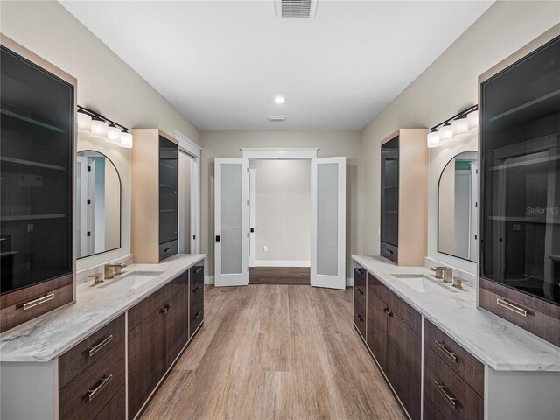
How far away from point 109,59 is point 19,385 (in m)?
2.43

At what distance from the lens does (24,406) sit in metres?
1.11

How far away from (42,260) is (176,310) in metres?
1.19

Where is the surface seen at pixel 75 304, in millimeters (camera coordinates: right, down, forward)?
(-1203, 554, 1606)

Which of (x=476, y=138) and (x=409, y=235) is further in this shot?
(x=409, y=235)

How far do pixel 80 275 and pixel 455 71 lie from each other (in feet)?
11.1

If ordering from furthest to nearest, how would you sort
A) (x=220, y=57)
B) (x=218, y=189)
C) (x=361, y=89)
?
1. (x=218, y=189)
2. (x=361, y=89)
3. (x=220, y=57)

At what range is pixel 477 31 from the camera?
1.98 meters

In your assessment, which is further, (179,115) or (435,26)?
(179,115)

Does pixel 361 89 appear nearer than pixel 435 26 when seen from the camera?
No

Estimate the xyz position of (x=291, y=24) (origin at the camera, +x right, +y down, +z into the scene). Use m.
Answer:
(0.09, -1.40, 2.07)

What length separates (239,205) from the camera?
490 centimetres

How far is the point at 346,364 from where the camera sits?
251 cm

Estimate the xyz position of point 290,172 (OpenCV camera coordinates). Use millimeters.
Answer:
(243, -897, 6582)

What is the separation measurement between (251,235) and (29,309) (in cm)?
514

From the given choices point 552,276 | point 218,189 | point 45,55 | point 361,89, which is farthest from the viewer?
point 218,189

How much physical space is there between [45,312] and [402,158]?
296 centimetres

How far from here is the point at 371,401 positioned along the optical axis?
203cm

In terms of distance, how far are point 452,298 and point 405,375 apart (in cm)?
60

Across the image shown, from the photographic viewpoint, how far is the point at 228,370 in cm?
241

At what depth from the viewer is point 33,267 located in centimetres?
138

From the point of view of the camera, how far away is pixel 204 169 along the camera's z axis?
5.02 m

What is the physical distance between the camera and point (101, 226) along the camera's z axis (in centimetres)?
234
